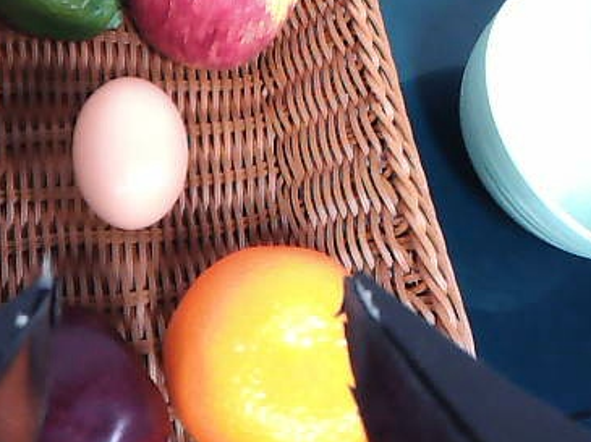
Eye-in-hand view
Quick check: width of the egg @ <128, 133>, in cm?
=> 4.2 centimetres
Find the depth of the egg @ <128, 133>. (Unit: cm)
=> 26.7 centimetres
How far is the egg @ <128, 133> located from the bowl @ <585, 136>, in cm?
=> 24.2 centimetres
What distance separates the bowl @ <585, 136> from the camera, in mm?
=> 372 millimetres
